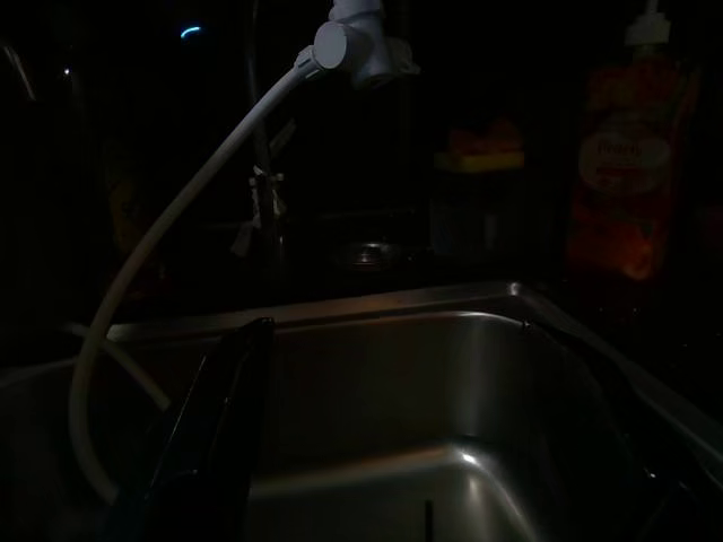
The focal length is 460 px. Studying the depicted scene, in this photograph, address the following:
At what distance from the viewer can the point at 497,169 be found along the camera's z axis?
486 millimetres

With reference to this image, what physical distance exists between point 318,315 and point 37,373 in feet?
0.84

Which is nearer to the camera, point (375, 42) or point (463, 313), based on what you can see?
point (375, 42)

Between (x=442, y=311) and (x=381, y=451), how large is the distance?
6.55 inches

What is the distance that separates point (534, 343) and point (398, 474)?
0.43 meters

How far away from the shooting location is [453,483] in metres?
0.47

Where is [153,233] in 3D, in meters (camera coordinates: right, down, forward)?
(-0.164, -0.027, 0.358)

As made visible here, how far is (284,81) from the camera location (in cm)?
32.4

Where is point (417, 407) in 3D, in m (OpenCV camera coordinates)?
(0.058, 0.148, 0.486)

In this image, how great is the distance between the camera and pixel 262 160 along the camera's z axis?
1.530 feet

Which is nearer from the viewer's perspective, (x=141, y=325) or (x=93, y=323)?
(x=93, y=323)

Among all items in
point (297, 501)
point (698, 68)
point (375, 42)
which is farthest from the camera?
point (297, 501)

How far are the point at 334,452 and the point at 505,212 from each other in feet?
1.04

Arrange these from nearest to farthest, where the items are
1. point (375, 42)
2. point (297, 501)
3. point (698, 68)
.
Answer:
point (375, 42) → point (698, 68) → point (297, 501)

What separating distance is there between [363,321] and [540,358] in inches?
14.39

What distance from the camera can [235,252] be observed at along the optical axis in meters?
0.49

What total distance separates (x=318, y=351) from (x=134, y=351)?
17.5 centimetres

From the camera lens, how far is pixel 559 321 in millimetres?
432

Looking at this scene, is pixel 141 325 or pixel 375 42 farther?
pixel 141 325

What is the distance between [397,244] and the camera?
1.821ft

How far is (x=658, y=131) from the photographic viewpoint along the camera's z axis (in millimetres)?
401

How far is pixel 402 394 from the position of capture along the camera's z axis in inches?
18.89

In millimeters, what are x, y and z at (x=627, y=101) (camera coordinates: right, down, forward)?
(237, -149, 409)
